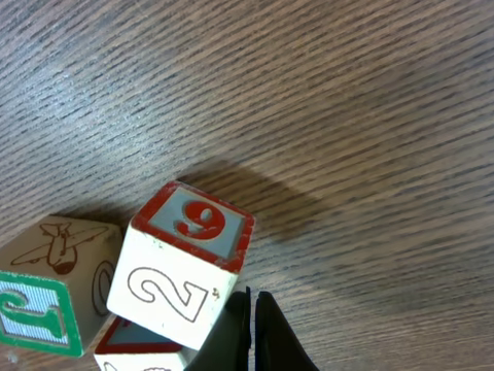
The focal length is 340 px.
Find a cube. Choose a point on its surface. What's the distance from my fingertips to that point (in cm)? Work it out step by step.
Where the fingertips would meet: pixel (251, 307), depth ≈ 9.5 cm
Cube: pixel (43, 278), depth ≈ 8.9 cm
Ahead = object depth - fingertip depth = 8.9 - 9.5 = -0.6 cm
Right of the fingertips ≈ -5.6 cm
Down from the fingertips ≈ -1.0 cm
Total distance = sqrt(ahead^2 + right^2 + down^2) = sqrt((-0.6)^2 + (-5.6)^2 + (-1.0)^2) = 5.7 cm
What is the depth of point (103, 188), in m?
0.110
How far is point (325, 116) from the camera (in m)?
0.090
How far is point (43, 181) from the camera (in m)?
0.113
